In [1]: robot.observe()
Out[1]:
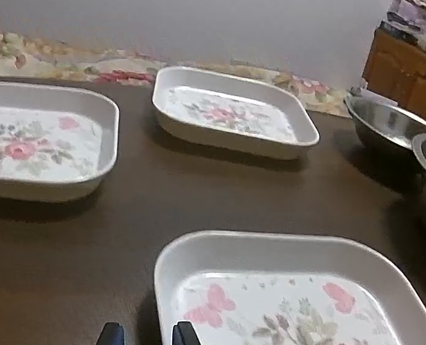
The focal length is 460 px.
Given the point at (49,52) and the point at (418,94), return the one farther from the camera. point at (418,94)
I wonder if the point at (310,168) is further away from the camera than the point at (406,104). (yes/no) No
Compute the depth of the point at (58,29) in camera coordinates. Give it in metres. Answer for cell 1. 2.00
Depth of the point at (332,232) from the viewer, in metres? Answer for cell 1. 0.31
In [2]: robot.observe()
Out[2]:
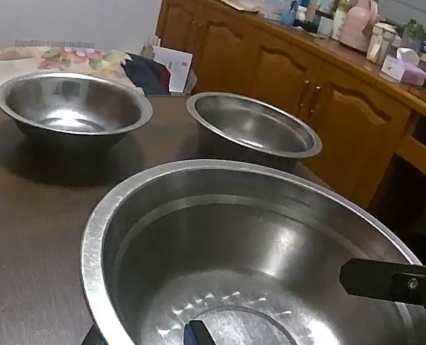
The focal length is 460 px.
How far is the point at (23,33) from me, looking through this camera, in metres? 1.97
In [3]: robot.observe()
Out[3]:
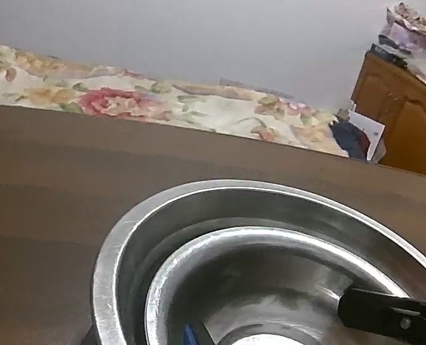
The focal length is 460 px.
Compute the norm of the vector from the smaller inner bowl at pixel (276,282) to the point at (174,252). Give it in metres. 0.06
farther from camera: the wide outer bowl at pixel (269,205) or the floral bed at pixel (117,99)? floral bed
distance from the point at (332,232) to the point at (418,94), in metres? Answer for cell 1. 1.89
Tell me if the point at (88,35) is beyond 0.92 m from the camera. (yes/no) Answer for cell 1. Yes
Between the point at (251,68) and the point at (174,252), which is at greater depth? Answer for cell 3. point at (251,68)
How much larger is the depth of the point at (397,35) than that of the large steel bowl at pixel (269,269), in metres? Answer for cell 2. 1.27
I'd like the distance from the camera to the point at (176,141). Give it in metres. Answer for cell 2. 0.44
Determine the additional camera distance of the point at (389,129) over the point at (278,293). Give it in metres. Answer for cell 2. 1.08
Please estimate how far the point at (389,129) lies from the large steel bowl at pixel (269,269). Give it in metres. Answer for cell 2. 1.20
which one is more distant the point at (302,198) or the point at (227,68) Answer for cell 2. point at (227,68)
